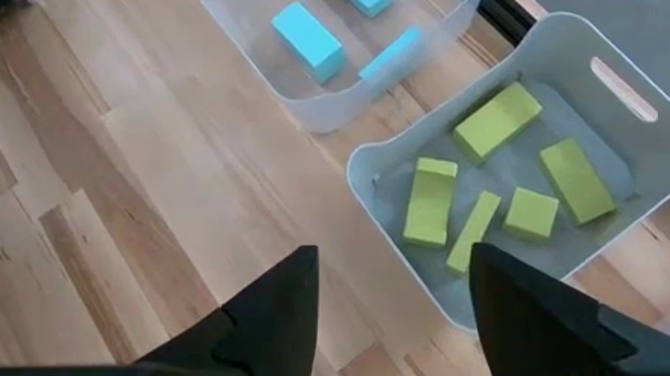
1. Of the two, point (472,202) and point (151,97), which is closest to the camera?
Point (472,202)
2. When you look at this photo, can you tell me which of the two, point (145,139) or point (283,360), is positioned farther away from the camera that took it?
Point (145,139)
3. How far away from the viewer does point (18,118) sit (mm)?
About 447mm
